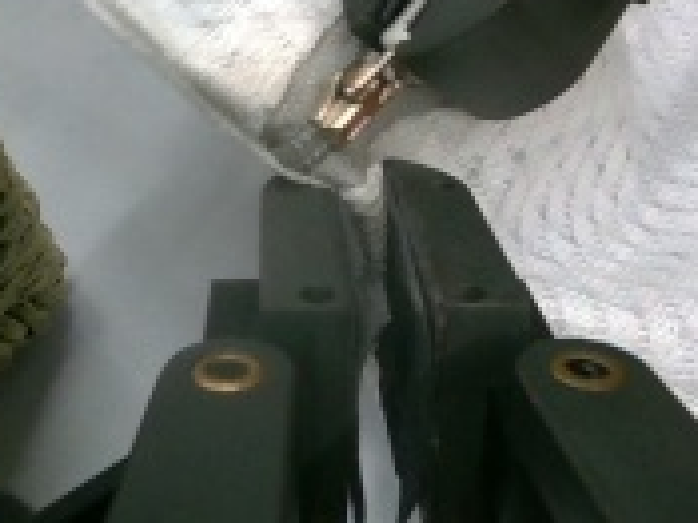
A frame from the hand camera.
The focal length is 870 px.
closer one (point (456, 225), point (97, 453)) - Point (456, 225).
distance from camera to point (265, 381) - 66 mm.
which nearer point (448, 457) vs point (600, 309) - Point (448, 457).
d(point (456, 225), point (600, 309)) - 44 mm.
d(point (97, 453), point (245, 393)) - 67 mm.
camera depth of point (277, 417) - 63 mm.
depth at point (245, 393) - 66 mm.
